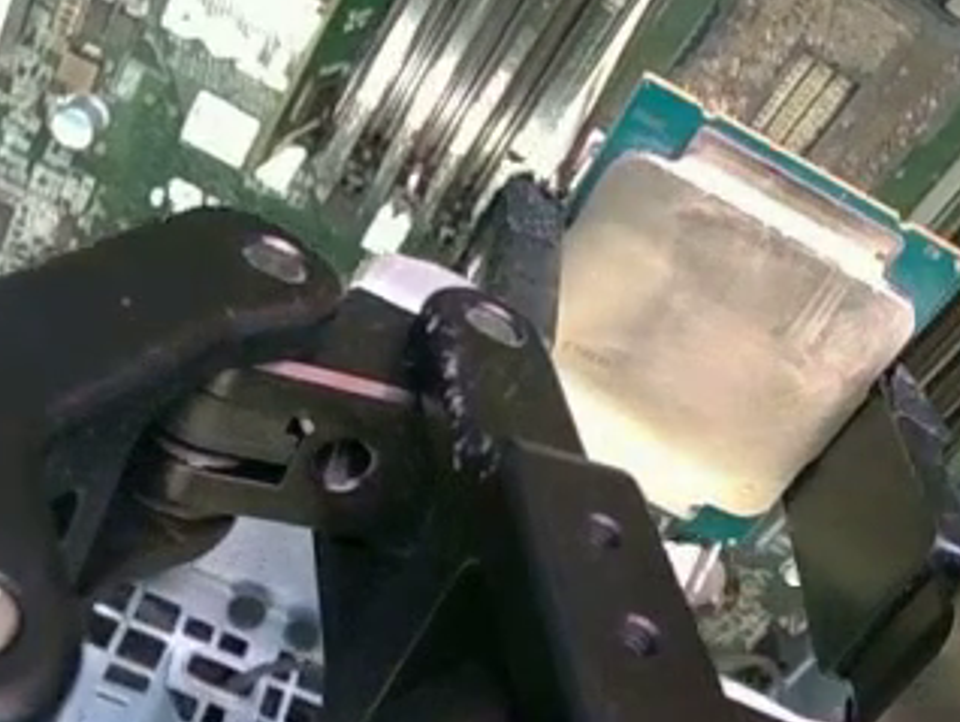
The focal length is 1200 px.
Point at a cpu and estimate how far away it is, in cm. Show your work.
Position in the image: (732, 333)
Edge pixels: (566, 232), (853, 412)
Size in the image = sqrt((853 - 566)^2 + (412 - 232)^2) = 339 px
Real size ≈ 4.2 cm
Distance from the camera = focal length * real size / size in the image = 1200 * 4.2 / 339 = 14.9 cm
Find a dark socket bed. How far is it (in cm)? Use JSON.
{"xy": [837, 28], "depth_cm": 22.1}
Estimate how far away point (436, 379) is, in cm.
10.4
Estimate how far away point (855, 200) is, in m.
0.138
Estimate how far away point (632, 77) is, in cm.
23.1
